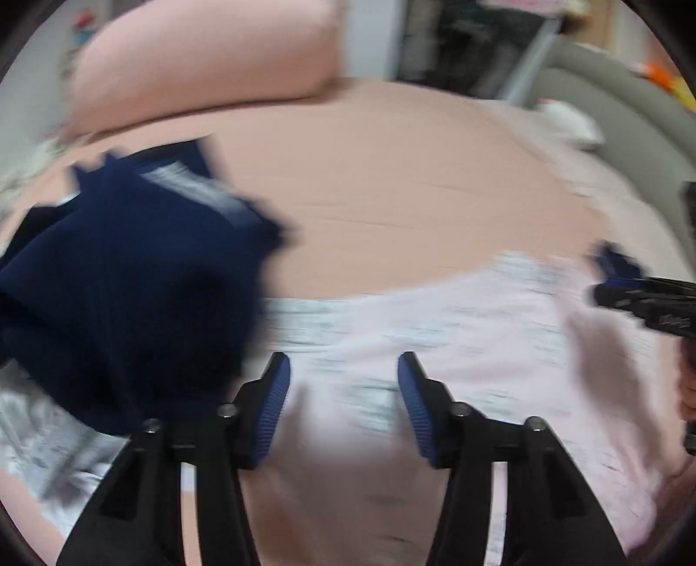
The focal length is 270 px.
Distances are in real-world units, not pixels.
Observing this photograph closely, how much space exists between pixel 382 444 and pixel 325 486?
0.043 metres

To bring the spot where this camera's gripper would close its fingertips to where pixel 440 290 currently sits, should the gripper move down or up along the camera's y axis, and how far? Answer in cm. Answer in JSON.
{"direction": "up", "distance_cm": 3.6}

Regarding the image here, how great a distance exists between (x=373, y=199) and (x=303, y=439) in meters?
0.239

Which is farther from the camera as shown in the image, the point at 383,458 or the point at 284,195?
the point at 284,195

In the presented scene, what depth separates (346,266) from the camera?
21.9 centimetres

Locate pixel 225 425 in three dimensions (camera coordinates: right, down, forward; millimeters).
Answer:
(-37, 41, 69)

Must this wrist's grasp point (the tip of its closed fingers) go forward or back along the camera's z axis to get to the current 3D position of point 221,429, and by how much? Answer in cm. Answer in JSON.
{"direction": "back", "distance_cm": 6.4}

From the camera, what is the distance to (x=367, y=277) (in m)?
0.214

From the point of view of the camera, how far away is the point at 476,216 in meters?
0.286

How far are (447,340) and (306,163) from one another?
0.270 metres

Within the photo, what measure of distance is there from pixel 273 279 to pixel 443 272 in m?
0.144

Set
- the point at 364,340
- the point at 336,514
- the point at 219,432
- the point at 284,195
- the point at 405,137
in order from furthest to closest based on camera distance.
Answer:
the point at 405,137, the point at 284,195, the point at 364,340, the point at 336,514, the point at 219,432

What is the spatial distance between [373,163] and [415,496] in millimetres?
362

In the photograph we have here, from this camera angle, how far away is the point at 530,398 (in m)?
0.160

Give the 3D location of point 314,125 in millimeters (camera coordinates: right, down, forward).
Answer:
(-58, -294, 408)

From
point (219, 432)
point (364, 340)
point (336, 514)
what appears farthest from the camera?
point (364, 340)

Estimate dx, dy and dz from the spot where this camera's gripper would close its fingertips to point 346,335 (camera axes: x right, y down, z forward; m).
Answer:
(0.000, -0.005, 0.052)

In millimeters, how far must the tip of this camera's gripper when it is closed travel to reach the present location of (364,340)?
52

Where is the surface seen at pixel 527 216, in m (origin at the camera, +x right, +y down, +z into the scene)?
(0.259, -0.108, 0.311)

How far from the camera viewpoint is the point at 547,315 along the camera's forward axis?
8.20 inches

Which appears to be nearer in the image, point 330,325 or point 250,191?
point 330,325

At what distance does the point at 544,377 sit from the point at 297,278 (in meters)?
0.221

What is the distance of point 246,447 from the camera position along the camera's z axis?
0.213 ft

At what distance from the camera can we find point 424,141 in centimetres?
41.0

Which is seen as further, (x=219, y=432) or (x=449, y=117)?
(x=449, y=117)

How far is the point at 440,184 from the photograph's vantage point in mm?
319

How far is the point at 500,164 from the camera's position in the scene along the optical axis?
409 mm
